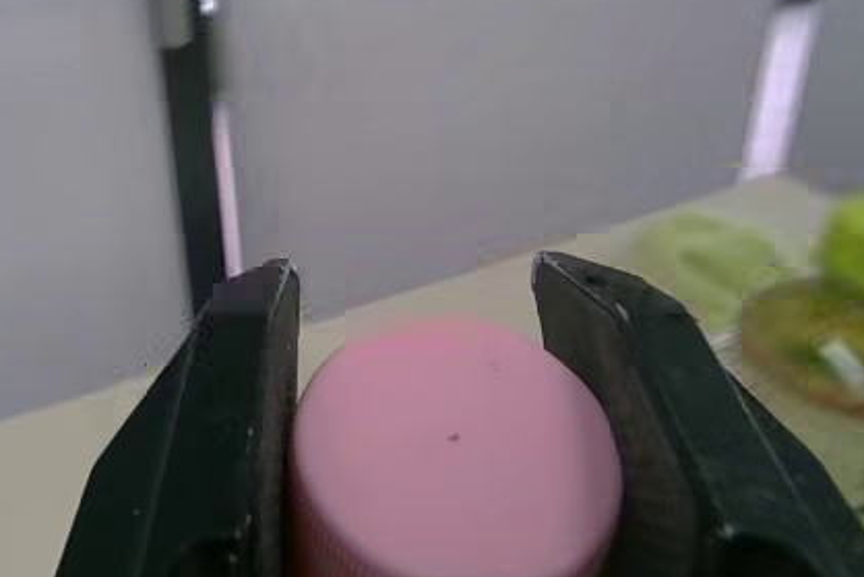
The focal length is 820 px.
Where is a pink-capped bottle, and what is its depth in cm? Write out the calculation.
Location: (457, 468)
Edge pixels: (292, 506), (618, 510)
Apparent size = sqrt((618 - 292)^2 + (510 - 506)^2) = 326 px
Actual size: about 2.8 cm
Depth = focal length * actual size / apparent size = 820 * 2.8 / 326 = 7.0 cm
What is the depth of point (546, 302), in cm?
9.8
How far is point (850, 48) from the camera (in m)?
0.946
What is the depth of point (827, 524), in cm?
5.8
